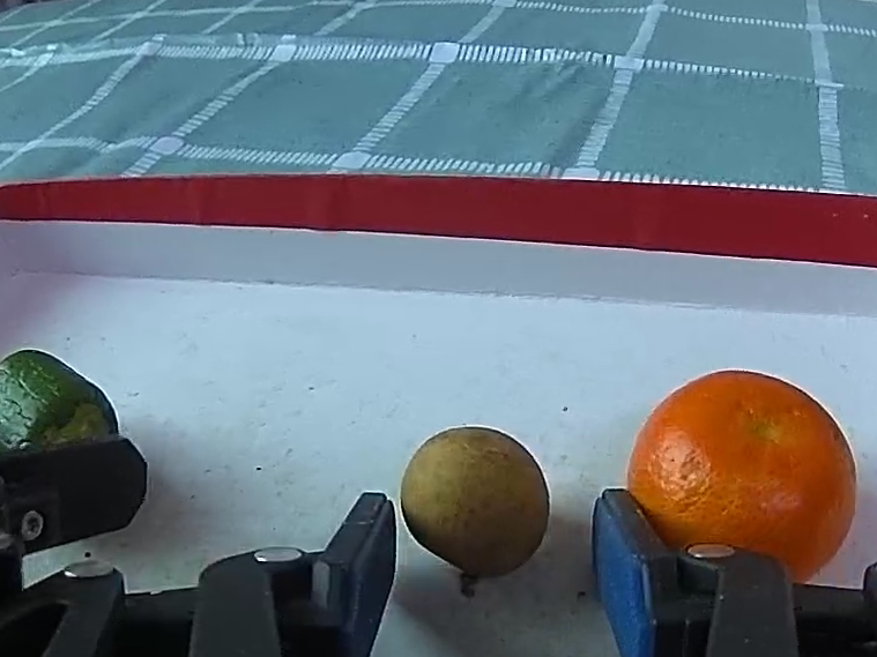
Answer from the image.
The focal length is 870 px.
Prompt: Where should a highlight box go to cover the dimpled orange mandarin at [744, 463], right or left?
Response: Right.

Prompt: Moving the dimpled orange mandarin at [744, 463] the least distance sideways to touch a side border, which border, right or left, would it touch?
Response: Right.

